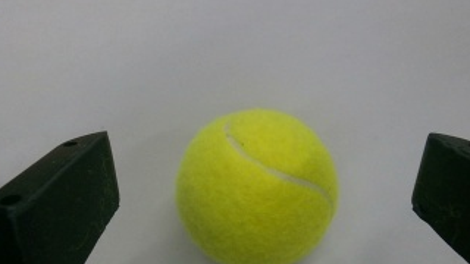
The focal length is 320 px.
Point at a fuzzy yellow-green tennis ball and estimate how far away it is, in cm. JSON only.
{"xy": [256, 189], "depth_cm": 10.3}
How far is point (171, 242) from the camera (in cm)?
15.4
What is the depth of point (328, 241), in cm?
16.1
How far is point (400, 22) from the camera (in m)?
0.219
